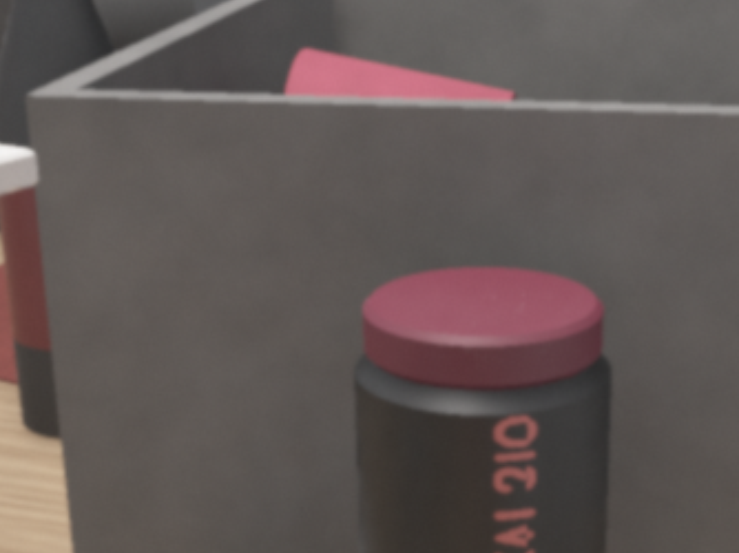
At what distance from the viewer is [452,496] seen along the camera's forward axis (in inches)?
16.78

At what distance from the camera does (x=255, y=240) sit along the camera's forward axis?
0.52m

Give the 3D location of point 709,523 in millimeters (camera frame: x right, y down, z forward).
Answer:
(111, 81, 519)

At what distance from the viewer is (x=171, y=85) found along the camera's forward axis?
0.63 metres

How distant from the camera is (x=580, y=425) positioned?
16.90 inches

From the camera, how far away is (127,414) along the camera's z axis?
0.55m

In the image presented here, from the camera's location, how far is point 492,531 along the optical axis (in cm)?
42.8

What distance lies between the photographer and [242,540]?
0.56m

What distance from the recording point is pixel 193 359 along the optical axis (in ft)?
1.77

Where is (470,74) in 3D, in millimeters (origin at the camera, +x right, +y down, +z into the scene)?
(55, -110, 887)

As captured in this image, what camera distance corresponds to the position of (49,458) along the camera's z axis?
0.67 metres
